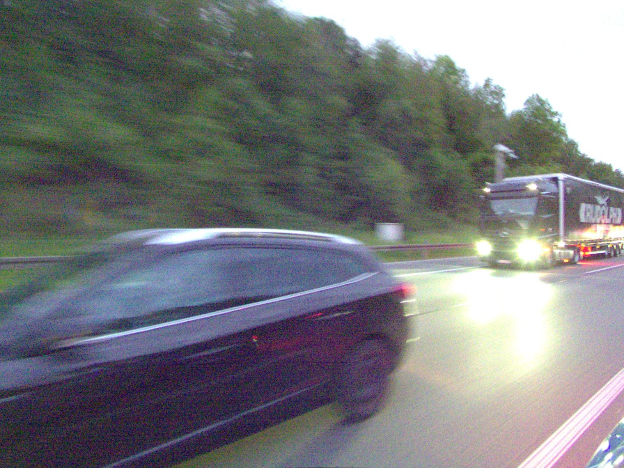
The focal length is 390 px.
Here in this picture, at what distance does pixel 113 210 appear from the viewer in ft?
68.8

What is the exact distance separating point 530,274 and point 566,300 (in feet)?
17.1

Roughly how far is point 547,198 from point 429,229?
15521 mm

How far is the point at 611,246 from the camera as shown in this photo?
2169 cm

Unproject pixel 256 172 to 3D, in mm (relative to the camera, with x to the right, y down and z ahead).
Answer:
(-3796, -4021, 26587)

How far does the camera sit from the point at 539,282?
11.1m

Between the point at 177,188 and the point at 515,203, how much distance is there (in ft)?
55.2

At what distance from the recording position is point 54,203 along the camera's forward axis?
18.7 m

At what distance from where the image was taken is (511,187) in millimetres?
15925

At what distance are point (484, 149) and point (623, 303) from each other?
46.3m

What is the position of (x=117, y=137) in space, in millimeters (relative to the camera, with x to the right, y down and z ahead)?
(-11165, -5360, 22547)

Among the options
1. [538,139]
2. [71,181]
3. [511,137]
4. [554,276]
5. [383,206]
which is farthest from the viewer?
[538,139]

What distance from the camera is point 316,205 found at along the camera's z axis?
31.7m

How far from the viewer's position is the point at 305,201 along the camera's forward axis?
28802 mm

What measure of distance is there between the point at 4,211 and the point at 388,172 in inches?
909

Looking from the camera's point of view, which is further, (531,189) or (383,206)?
(383,206)

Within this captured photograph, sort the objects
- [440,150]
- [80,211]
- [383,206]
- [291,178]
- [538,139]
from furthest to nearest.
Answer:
1. [538,139]
2. [440,150]
3. [383,206]
4. [291,178]
5. [80,211]

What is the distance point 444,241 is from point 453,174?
18.1 metres

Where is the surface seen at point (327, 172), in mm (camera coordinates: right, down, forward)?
(1319, -5125, 33166)

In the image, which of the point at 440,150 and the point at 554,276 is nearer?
the point at 554,276

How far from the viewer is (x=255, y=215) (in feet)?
81.2

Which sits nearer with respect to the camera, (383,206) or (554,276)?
(554,276)

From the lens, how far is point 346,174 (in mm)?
32169
